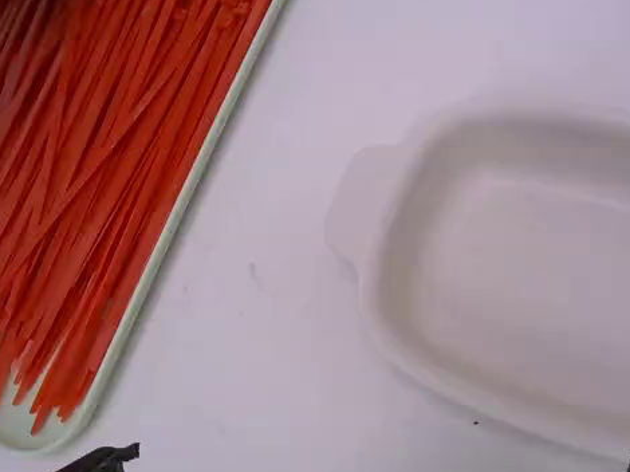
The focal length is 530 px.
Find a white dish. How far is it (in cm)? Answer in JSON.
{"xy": [585, 276], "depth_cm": 25.7}
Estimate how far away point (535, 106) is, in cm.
24.8
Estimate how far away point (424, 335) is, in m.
0.261
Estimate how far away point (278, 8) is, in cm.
33.0
